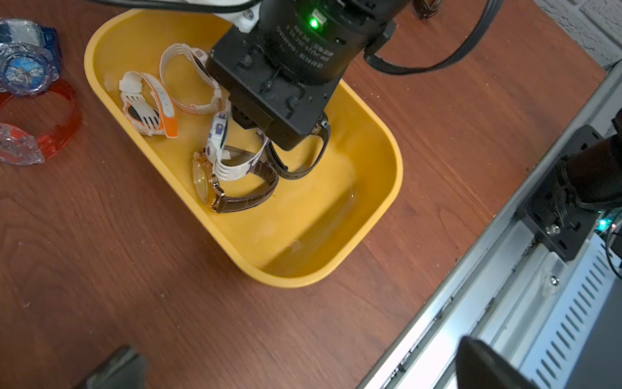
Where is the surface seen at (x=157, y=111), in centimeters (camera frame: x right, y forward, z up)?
(-12.9, 27.0, 6.6)

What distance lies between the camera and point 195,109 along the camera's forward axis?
0.293m

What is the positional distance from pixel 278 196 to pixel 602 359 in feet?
1.134

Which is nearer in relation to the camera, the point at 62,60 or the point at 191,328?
the point at 191,328

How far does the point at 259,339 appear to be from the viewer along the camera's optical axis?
26.6cm

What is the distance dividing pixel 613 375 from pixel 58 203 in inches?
20.22

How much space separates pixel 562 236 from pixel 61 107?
504 mm

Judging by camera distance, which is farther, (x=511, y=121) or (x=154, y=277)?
(x=511, y=121)

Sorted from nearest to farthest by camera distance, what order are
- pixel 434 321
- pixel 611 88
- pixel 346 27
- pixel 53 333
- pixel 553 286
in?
1. pixel 346 27
2. pixel 53 333
3. pixel 434 321
4. pixel 553 286
5. pixel 611 88

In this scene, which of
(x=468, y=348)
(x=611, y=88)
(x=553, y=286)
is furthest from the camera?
(x=611, y=88)

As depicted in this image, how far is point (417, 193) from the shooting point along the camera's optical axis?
34.6cm

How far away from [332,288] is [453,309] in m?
0.117

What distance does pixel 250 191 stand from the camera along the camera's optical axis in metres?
0.293

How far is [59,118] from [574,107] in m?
0.620

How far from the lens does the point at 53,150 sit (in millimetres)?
252

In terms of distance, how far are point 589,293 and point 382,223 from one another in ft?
0.775

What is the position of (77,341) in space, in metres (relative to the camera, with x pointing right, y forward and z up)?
(-0.159, 0.233, -0.092)

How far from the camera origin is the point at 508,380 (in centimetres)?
7.9

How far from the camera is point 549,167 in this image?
16.03 inches

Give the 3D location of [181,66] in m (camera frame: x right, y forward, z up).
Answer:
(-0.127, 0.311, 0.118)

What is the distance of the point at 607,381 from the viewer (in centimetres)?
33.4

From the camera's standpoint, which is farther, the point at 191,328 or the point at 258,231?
the point at 258,231

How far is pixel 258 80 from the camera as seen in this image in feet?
0.600
